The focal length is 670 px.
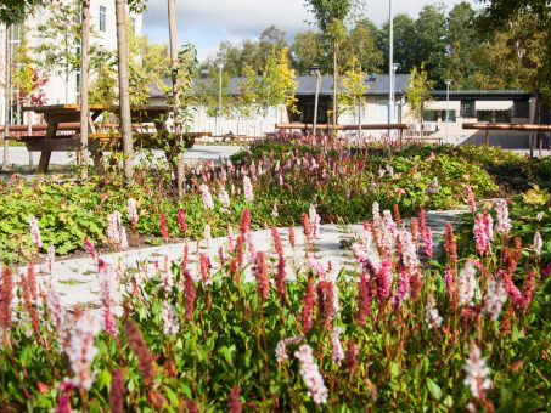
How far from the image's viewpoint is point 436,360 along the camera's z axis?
2639 mm

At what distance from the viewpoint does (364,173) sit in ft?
32.8

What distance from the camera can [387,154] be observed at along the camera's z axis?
1265cm

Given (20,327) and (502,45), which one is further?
(502,45)

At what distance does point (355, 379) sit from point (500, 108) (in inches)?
2040

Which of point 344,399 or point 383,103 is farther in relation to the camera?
point 383,103

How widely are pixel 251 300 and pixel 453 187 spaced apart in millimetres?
7115

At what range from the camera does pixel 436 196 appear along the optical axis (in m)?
9.20

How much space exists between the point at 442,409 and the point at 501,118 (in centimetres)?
5456

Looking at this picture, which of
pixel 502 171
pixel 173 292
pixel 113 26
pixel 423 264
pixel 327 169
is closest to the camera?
pixel 173 292

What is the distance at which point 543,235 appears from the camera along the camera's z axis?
14.9 feet

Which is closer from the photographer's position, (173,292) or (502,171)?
(173,292)

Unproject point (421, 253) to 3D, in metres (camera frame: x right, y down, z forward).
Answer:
(1.15, 0.37, 5.26)

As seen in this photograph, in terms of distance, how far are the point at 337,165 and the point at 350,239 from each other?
402 cm

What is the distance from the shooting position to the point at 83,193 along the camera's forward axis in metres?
7.18

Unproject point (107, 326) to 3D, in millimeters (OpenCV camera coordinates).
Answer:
(-517, 369, 2064)

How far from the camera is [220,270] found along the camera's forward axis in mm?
3437

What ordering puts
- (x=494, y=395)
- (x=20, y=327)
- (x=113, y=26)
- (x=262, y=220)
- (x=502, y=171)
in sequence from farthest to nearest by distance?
(x=113, y=26) > (x=502, y=171) > (x=262, y=220) > (x=20, y=327) > (x=494, y=395)

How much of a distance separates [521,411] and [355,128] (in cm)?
2041

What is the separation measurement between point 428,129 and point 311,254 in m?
50.9

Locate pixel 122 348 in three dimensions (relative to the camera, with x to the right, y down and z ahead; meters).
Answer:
(-0.60, 0.55, 2.60)

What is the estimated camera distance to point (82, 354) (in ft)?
4.82

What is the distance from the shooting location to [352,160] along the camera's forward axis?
407 inches
